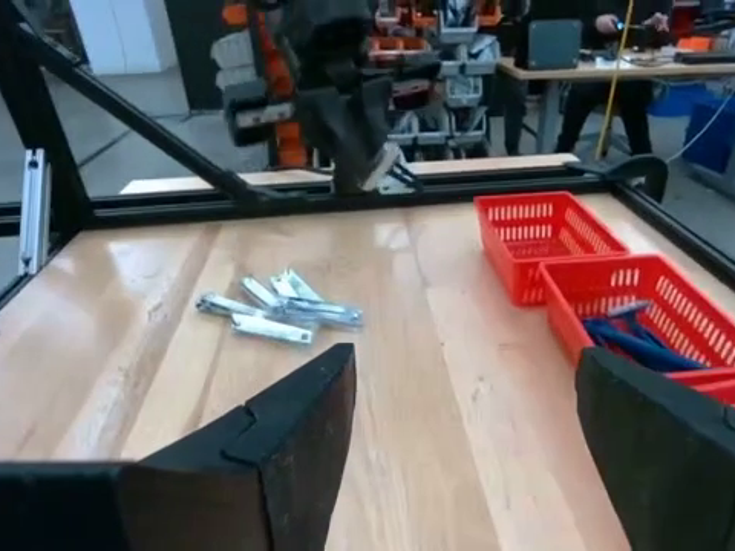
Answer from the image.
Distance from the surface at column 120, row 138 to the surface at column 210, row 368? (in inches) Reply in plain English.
The straight-line distance between the surface at column 210, row 368 and the surface at column 120, row 138 is 147.3 inches.
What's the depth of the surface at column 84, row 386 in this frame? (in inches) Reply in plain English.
The depth at the surface at column 84, row 386 is 16.1 inches.
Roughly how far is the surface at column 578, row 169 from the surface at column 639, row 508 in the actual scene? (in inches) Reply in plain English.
The 3D distance between the surface at column 578, row 169 and the surface at column 639, row 508 comes to 27.9 inches.
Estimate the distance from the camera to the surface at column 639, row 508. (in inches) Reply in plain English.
From the viewpoint of this photo, the surface at column 639, row 508 is 3.0 inches away.
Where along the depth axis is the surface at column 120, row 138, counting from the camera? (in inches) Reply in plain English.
Relative to the camera, the surface at column 120, row 138 sits at a depth of 143.1 inches.
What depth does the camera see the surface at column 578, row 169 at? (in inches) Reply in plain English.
The estimated depth of the surface at column 578, row 169 from the camera is 27.7 inches.
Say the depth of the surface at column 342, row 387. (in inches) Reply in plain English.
The distance between the lens and the surface at column 342, row 387 is 3.6 inches.
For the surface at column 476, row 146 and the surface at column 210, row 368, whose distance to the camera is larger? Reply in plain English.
Ranking the surface at column 476, row 146 and the surface at column 210, row 368 by depth, the farther comes out as the surface at column 476, row 146.
